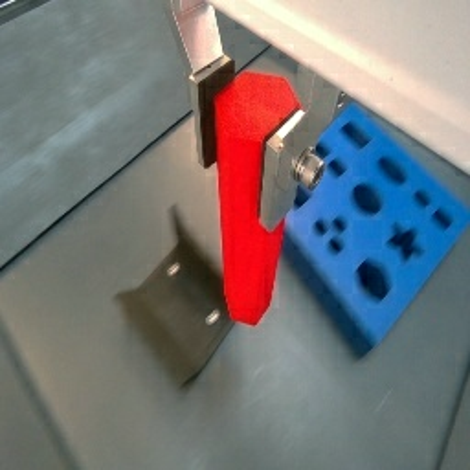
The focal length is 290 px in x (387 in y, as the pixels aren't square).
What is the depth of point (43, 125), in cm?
41.7
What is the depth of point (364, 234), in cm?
38.4
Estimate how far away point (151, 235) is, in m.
0.431
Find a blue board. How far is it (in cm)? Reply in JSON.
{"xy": [375, 226], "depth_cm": 39.0}
